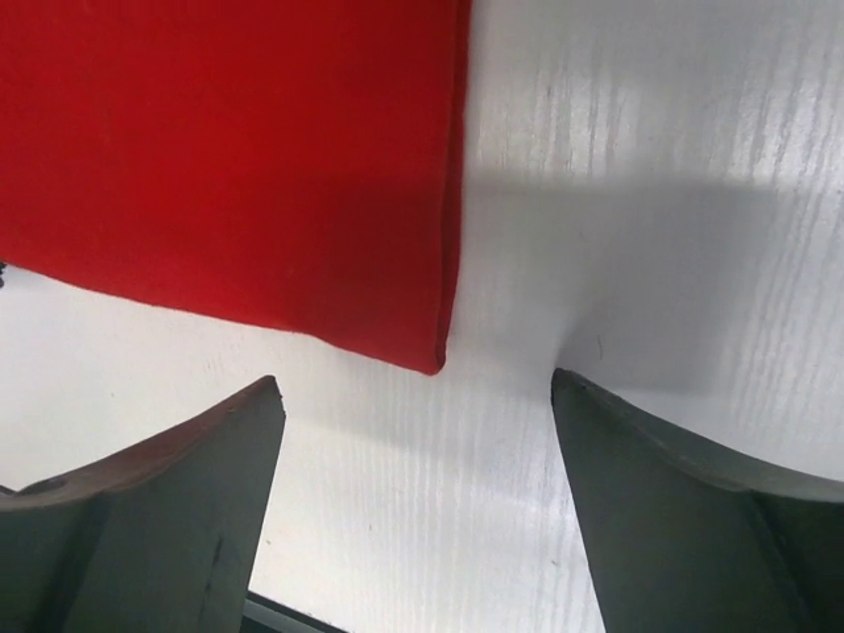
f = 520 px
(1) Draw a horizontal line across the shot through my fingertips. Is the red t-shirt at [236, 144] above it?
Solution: Yes.
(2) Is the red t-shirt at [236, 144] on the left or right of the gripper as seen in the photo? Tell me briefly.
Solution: Going by the photo, left.
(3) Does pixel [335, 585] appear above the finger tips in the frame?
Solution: No.
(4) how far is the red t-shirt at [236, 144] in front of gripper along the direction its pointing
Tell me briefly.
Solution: Around 2.5 in forward.
